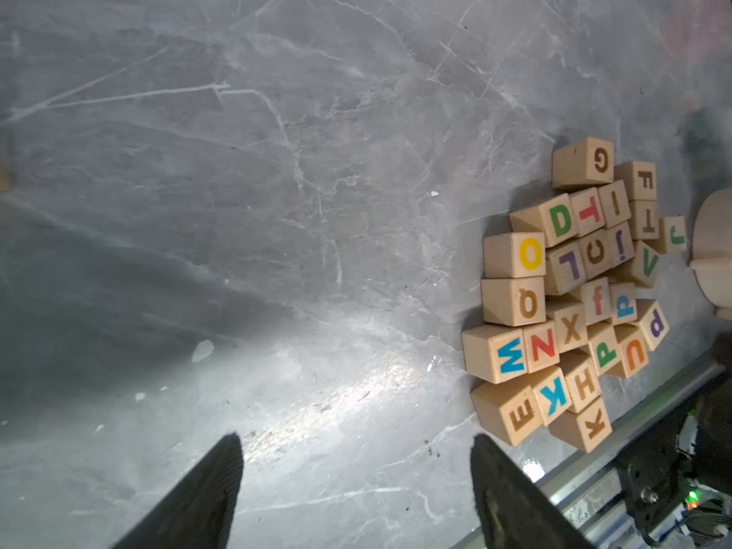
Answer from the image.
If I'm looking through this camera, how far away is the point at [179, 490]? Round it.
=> 6 centimeters
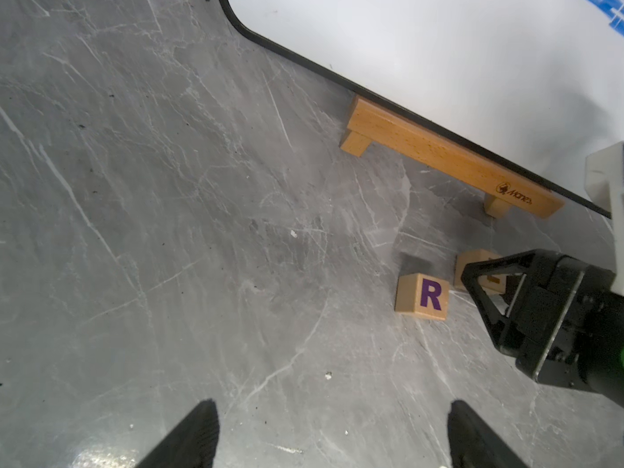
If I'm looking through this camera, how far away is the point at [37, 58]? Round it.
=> 22 centimeters
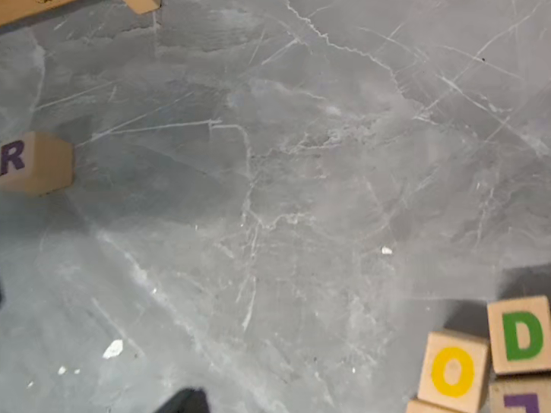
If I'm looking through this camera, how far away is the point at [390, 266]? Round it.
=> 29 centimeters
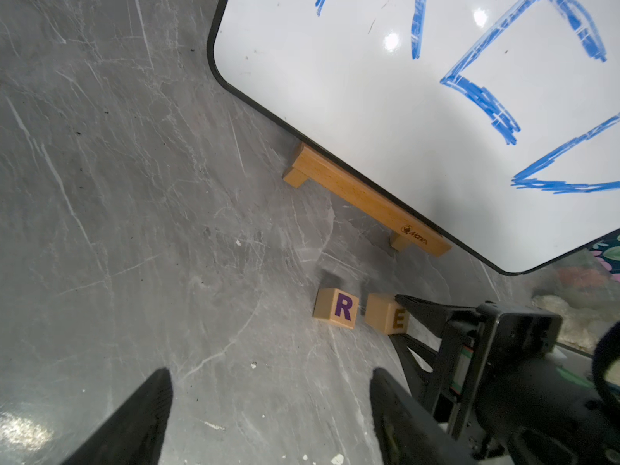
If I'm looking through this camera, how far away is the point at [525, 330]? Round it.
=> 17 centimeters
